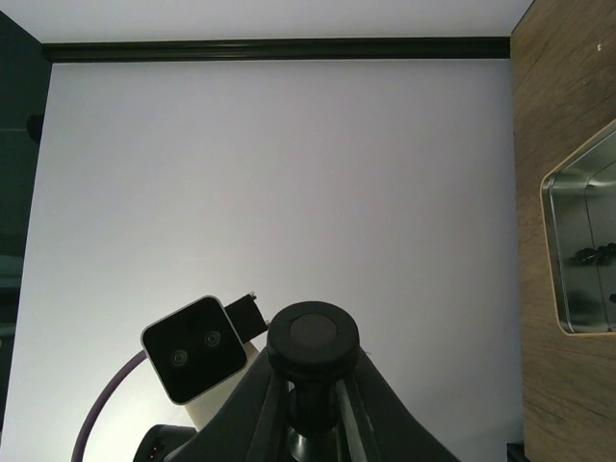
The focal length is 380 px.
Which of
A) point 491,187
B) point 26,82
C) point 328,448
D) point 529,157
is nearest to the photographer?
point 328,448

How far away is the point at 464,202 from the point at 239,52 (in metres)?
0.53

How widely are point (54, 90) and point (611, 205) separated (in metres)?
0.99

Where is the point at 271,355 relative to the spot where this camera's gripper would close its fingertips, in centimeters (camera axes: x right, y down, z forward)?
(-0.8, -0.9, -2.0)

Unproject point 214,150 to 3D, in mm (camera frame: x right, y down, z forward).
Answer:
(-184, -160, 749)

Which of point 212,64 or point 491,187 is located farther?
point 212,64

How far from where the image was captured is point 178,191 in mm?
742

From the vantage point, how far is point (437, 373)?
0.66 meters

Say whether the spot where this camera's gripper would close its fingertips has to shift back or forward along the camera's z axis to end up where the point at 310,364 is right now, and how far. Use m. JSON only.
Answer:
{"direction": "back", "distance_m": 0.024}

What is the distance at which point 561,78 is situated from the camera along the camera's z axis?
0.50 meters

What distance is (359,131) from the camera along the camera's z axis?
2.411 feet

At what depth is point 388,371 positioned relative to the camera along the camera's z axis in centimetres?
66.6

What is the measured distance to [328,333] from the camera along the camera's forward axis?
0.08 metres

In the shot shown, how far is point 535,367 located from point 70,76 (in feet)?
3.37

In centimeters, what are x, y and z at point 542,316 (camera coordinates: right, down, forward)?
(33.8, 12.2, 53.2)

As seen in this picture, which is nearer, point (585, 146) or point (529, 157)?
point (585, 146)

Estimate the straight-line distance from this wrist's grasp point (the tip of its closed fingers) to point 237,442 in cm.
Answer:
4.4

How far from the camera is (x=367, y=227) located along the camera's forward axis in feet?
2.32

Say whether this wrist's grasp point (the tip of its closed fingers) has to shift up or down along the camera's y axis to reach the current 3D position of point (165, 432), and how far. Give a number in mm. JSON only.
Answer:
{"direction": "down", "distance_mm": 97}

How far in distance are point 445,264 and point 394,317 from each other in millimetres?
135

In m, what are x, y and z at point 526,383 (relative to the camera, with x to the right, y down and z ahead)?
(0.338, 0.235, 0.572)

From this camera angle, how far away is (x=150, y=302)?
715mm

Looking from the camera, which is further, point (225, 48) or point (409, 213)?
point (225, 48)

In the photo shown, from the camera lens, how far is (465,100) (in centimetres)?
72.9

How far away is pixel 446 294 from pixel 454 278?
3.2 cm

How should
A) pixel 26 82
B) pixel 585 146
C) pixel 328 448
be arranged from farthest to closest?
pixel 26 82 > pixel 585 146 > pixel 328 448

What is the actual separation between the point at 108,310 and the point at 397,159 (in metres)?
0.63
